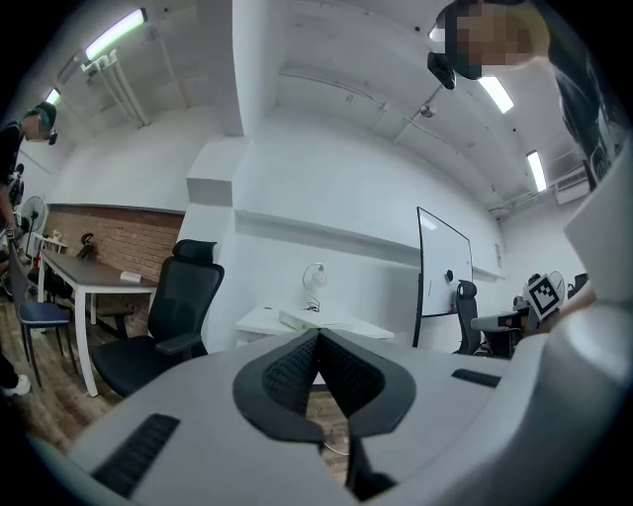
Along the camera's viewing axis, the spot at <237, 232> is 1208 mm out.
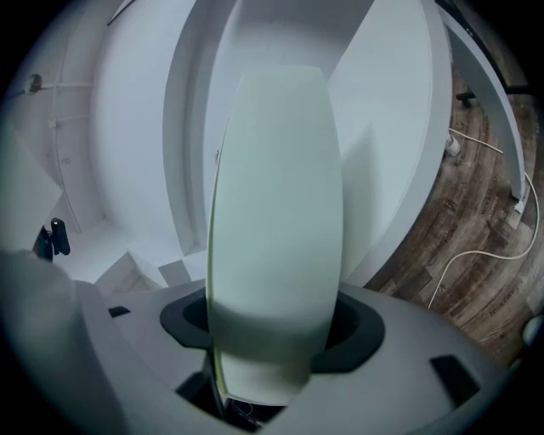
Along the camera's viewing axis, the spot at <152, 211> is 762 mm out.
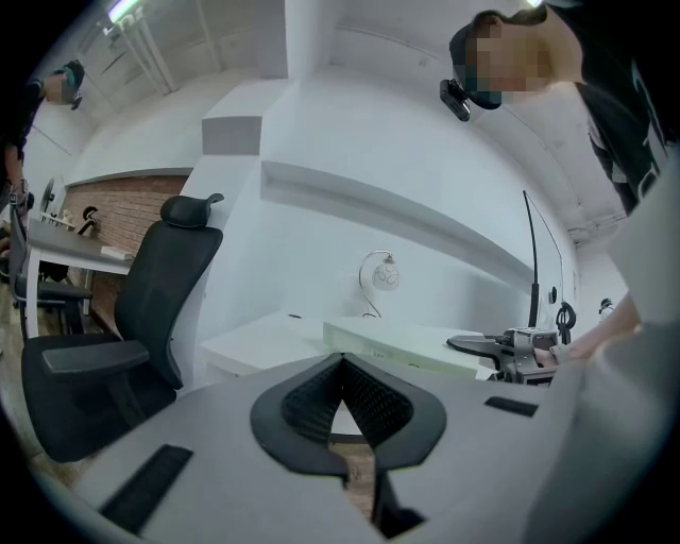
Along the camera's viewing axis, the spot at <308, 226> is 852 mm out.
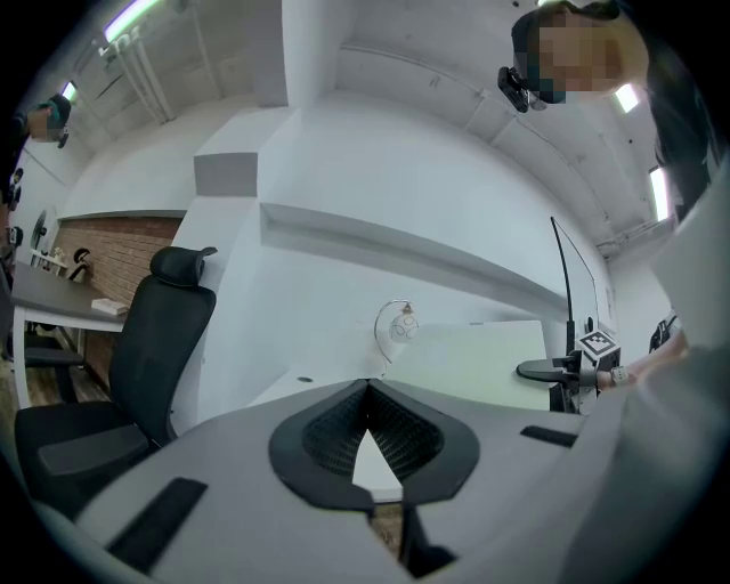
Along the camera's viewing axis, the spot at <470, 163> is 1021 mm out.
